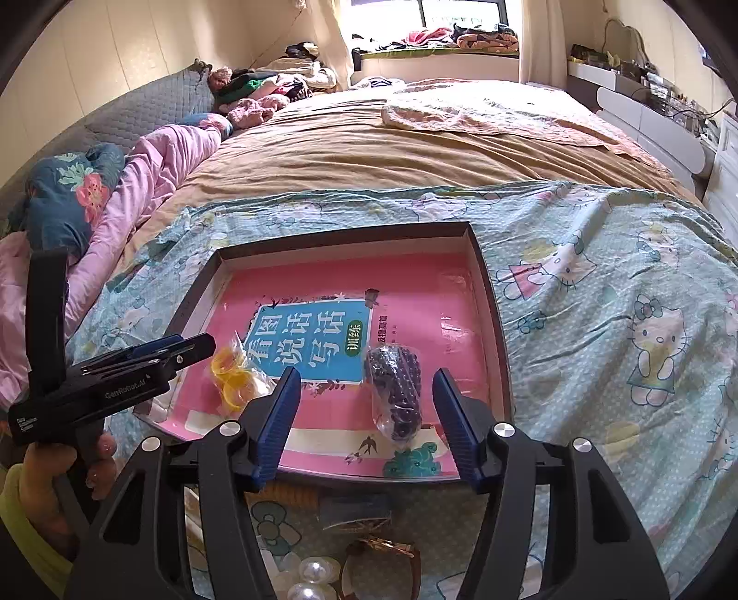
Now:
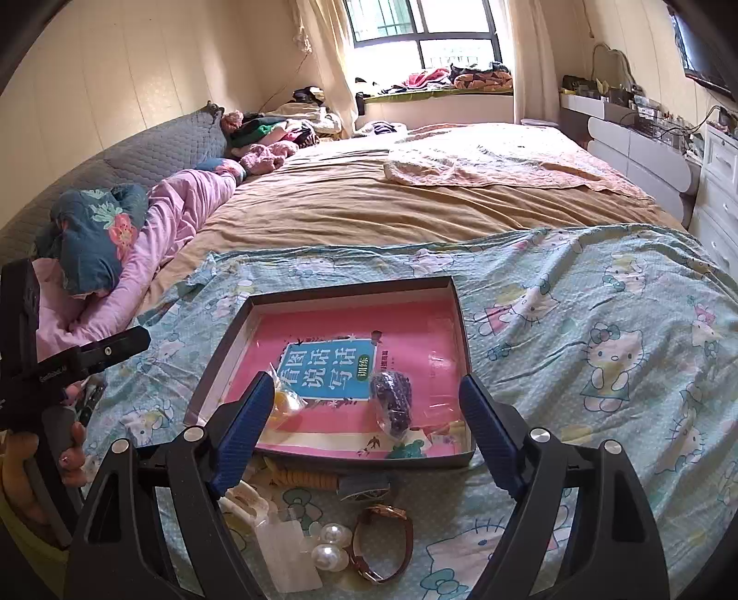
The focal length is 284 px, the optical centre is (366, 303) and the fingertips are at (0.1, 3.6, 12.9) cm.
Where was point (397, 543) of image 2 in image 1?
[399, 579]
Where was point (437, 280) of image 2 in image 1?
[449, 226]
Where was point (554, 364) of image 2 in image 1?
[599, 343]
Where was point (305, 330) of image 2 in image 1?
[281, 289]
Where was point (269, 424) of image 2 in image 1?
[229, 414]
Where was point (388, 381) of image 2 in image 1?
[388, 362]
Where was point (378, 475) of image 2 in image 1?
[375, 492]
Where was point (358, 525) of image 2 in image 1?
[347, 559]
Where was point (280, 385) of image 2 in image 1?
[246, 361]
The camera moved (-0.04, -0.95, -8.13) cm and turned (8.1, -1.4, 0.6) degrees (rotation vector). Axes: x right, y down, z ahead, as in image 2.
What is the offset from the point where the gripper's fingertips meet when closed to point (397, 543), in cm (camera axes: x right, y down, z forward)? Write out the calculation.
Match in image 1: (399, 579)
Lens distortion: too large to triangulate
Depth by eye ~ 16.6 cm
Right of the camera ~ 2.5 cm
Down from the camera ~ 19.3 cm
Offset = (right, down, depth) - fingertips = (2.5, 19.3, 16.6) - (0.1, 3.6, 12.9) = (2.4, 15.7, 3.7) cm
Between the fingers? no
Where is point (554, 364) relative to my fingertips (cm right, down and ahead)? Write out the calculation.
Match in image 1: (599, 343)
Lens distortion: too large to triangulate
Depth by eye ~ 24.1 cm
Right of the camera ~ 19.5 cm
Down from the camera ~ 6.3 cm
Offset = (right, down, depth) - fingertips = (19.5, 6.3, 24.1) - (0.1, 3.6, 12.9) = (19.4, 2.7, 11.2) cm
Between the fingers? no
